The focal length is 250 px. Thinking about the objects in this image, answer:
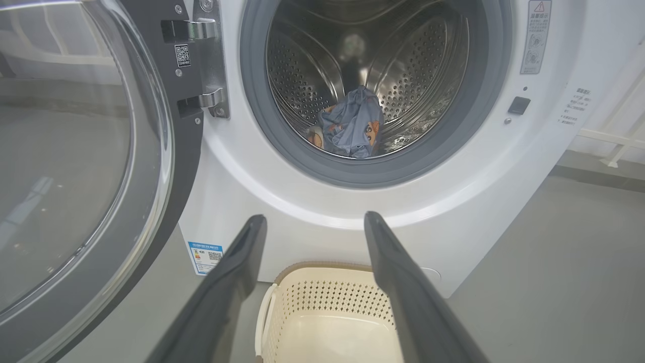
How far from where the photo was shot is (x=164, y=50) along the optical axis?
21.1cm

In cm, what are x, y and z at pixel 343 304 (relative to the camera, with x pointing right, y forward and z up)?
(4.4, 49.7, -26.1)

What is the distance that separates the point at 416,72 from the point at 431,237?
380 mm

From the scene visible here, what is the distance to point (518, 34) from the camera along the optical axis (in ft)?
0.869

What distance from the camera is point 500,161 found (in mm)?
354

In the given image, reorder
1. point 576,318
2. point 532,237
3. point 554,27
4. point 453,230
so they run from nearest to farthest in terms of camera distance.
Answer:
1. point 554,27
2. point 453,230
3. point 576,318
4. point 532,237

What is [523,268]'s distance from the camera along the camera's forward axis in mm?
662

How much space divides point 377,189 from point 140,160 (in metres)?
0.314

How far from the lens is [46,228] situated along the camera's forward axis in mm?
164

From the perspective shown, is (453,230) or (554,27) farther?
(453,230)

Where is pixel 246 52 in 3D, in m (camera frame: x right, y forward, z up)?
(-0.088, 0.283, 0.144)

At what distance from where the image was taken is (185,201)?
30.1 cm

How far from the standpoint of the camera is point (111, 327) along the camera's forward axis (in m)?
0.436

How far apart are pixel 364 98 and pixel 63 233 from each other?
446mm

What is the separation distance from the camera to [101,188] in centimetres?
19.4

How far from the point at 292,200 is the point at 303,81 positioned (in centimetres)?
32.7

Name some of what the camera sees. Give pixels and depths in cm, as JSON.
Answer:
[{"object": "open door", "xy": [75, 176], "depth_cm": 17.3}, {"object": "basket", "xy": [328, 303], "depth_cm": 49.6}, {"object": "clothes", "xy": [352, 126], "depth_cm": 45.6}, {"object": "steel drum", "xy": [312, 75], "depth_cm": 59.4}]

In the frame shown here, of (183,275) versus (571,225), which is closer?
(183,275)
